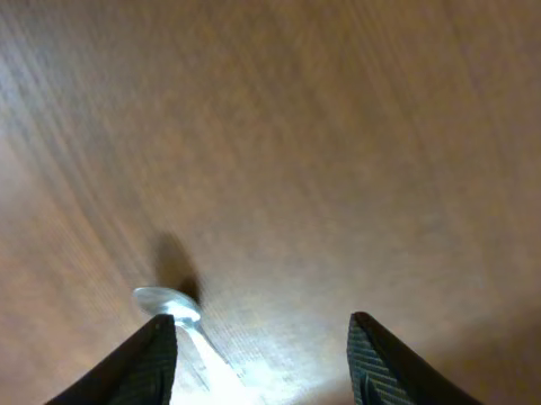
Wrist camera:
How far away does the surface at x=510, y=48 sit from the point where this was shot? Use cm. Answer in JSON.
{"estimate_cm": 14.4}
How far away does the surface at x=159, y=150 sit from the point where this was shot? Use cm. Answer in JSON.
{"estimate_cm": 17.8}
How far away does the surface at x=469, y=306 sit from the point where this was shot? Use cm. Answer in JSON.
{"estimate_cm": 18.0}
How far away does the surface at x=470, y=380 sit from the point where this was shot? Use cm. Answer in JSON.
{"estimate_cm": 19.3}
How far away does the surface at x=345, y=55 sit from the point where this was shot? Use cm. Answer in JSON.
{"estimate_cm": 15.3}
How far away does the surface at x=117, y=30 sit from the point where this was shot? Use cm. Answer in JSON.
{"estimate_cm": 16.4}
